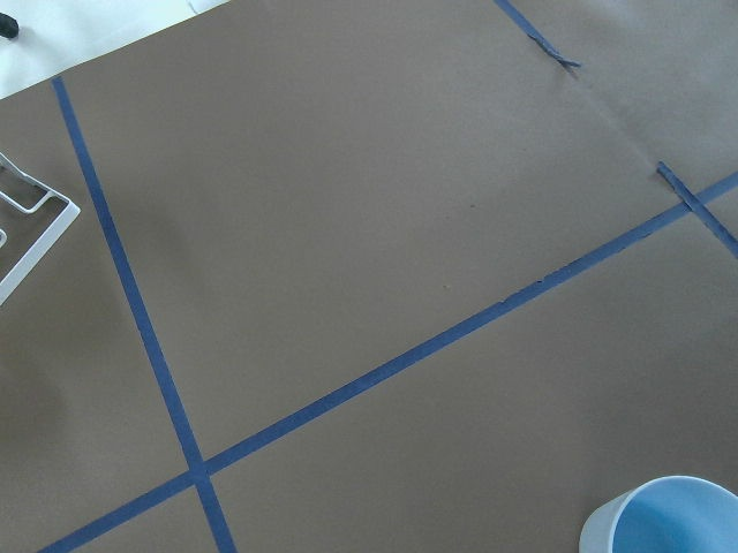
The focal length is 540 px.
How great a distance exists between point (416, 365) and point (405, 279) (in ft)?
0.21

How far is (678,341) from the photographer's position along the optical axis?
0.36 m

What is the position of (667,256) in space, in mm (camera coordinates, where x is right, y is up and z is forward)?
(214, 17, 386)

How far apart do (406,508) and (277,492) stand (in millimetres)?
82

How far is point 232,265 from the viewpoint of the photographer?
0.41 metres

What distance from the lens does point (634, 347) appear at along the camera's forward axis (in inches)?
14.23

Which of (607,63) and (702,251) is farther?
(607,63)

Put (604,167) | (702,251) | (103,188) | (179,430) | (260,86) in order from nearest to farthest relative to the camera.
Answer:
(179,430), (702,251), (604,167), (103,188), (260,86)

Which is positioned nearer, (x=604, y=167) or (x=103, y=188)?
(x=604, y=167)

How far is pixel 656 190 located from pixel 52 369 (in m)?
0.47

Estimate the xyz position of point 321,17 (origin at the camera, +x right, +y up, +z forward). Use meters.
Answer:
(-0.046, 0.249, 0.509)

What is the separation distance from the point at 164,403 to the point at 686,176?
42.1cm

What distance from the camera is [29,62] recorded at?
0.64m

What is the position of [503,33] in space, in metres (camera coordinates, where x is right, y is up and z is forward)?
(0.121, 0.222, 0.484)

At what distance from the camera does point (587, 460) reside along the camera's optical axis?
33.6 centimetres

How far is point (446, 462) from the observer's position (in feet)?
1.12

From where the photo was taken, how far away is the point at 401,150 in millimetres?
441

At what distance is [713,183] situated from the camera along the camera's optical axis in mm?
407

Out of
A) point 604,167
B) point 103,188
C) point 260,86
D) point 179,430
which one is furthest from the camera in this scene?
point 260,86

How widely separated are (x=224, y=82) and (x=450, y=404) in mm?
346

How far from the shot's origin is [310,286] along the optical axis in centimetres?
39.8

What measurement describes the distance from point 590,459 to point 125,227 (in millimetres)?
380
